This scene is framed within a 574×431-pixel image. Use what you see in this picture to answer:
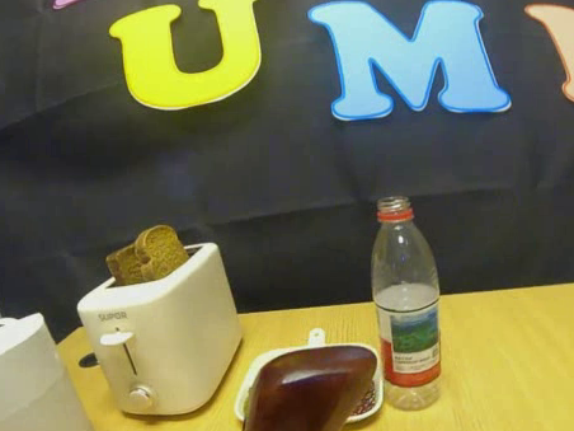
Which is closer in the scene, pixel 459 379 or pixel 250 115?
pixel 459 379

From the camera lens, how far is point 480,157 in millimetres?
691

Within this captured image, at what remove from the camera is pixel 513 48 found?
0.659 m

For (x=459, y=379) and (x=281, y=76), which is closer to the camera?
(x=459, y=379)

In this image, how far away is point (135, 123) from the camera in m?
0.768

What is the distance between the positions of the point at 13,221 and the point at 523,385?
102.8 centimetres

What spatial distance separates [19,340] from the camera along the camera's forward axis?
23.5 cm

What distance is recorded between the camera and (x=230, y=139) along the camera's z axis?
0.755 meters

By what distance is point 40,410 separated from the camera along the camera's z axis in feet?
0.754

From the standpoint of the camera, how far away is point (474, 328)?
494mm

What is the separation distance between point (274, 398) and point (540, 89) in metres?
0.833

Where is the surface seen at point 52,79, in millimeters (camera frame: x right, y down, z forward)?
(-500, -381, 765)

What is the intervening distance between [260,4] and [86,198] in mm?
574

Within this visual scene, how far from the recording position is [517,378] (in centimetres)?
36.0

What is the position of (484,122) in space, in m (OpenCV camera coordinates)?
(0.357, -0.215, 0.684)

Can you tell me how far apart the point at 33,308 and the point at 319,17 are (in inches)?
38.06

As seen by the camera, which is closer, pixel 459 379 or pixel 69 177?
pixel 459 379

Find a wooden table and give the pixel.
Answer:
[512,408]
